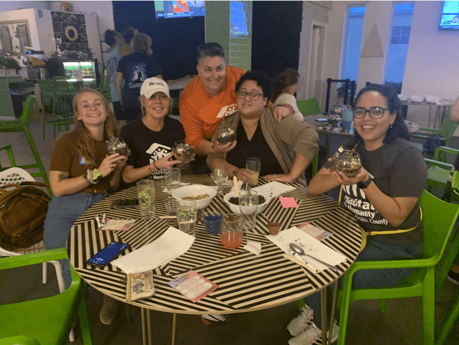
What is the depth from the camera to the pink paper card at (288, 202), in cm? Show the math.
Edge pixels: (279, 196), (298, 207)
Physical span across the line of sight ≈ 12.2 cm
Span in the image = √((298 - 279)² + (207 - 196)²) = 22 px
Focal length ≈ 310 px
Distance = focal length · physical span / span in the image = 310 · 12.2 / 22 = 171.9 cm
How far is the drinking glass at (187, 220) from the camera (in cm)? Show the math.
Edge pixels: (189, 199), (188, 234)
Physical span across the line of sight ≈ 15.7 cm
Span in the image = √((189 - 188)² + (234 - 199)²) = 35 px
Distance = focal length · physical span / span in the image = 310 · 15.7 / 35 = 139.1 cm
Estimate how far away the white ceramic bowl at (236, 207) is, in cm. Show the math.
Edge pixels: (223, 198), (270, 199)
Physical span across the line of sight ≈ 23.4 cm
Span in the image = √((270 - 223)² + (199 - 198)²) = 47 px
Distance = focal length · physical span / span in the image = 310 · 23.4 / 47 = 154.3 cm
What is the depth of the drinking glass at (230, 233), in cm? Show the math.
Edge pixels: (232, 213), (232, 248)
Physical span across the line of sight ≈ 14.6 cm
Span in the image = 248 - 213 = 35 px
Distance = focal length · physical span / span in the image = 310 · 14.6 / 35 = 129.3 cm
